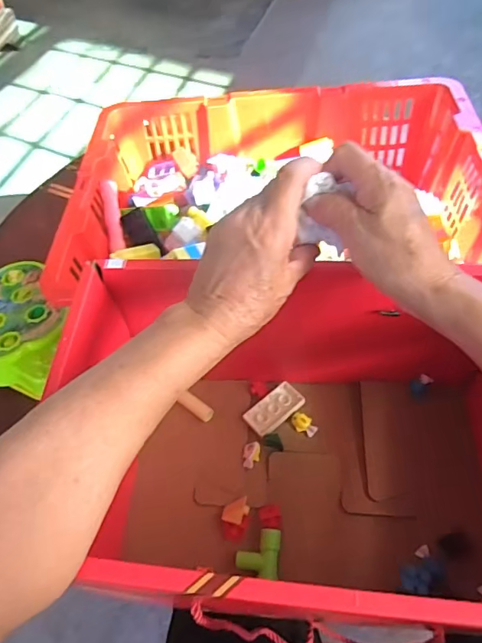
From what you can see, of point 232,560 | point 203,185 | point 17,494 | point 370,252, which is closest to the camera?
point 17,494

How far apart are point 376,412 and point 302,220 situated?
265 millimetres

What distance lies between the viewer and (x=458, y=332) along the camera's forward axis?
27.5 centimetres

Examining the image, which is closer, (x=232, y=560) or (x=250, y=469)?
(x=232, y=560)

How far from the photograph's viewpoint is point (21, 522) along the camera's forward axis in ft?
0.753

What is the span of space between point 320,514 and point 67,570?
280 millimetres

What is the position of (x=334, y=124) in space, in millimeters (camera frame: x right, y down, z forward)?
(134, -281, 678)

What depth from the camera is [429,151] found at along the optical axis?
68.9cm

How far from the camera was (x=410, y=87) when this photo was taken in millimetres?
654

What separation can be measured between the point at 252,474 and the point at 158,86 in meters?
2.364

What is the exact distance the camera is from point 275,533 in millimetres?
444

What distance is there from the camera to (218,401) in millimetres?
529

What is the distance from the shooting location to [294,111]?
0.672m

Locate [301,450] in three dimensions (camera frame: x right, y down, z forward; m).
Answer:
(0.064, 0.136, 0.502)

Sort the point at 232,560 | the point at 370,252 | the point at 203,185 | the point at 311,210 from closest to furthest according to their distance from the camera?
the point at 370,252
the point at 311,210
the point at 232,560
the point at 203,185

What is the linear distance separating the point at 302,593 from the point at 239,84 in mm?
2640

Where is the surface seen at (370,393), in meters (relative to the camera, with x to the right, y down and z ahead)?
(0.143, 0.080, 0.523)

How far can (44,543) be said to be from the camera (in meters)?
0.233

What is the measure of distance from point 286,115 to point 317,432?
446 millimetres

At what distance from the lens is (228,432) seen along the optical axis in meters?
0.515

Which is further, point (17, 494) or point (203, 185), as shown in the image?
point (203, 185)

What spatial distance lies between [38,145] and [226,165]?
174.7cm

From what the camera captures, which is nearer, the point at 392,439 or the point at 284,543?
the point at 284,543
